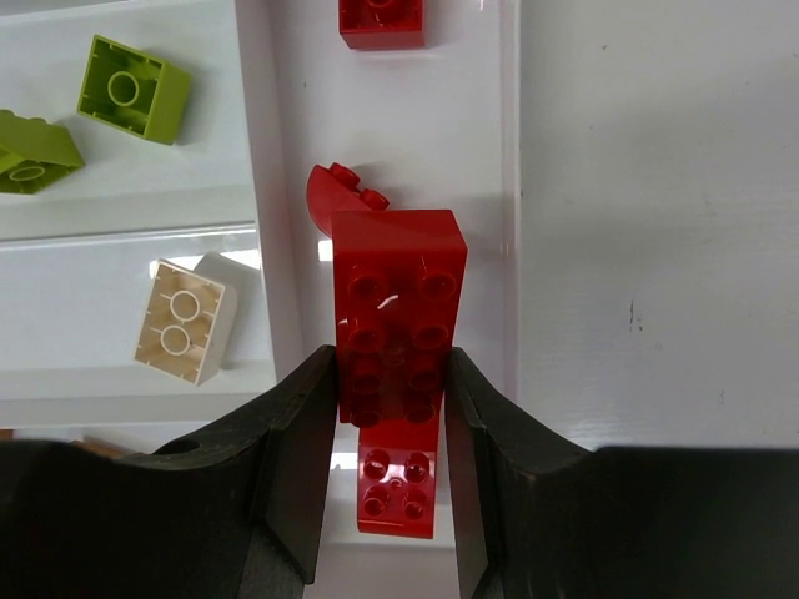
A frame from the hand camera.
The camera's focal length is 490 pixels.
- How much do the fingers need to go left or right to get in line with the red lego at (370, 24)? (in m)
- Left: 0.010 meters
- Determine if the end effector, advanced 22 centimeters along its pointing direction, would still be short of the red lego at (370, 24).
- Nope
